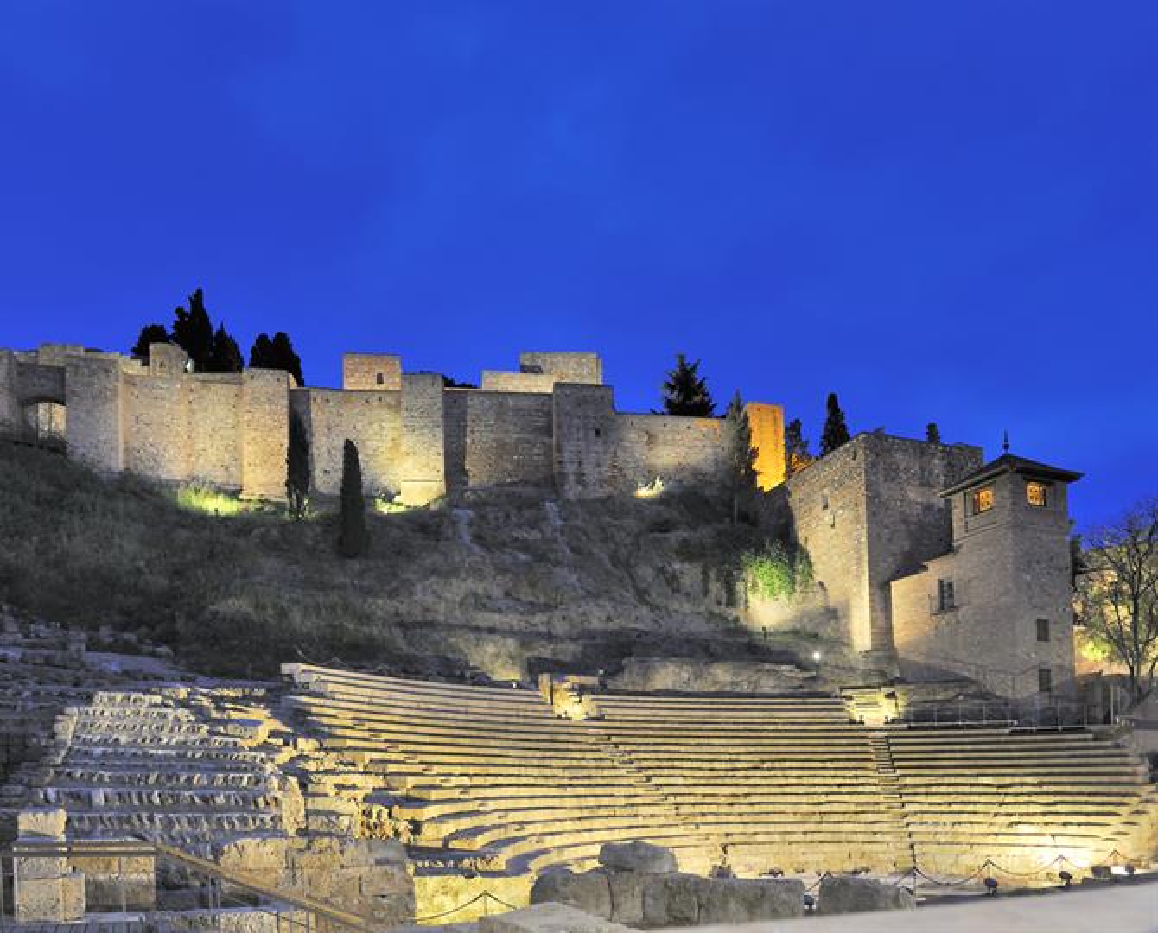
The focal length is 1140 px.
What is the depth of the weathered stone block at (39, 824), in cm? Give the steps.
Edges: (16, 824), (67, 824)
True span ≈ 39.2 cm
Span in pixels = 67 - 16 = 51 px
Depth = focal length * true span / span in pixels = 1140 * 39.2 / 51 = 876.2 cm
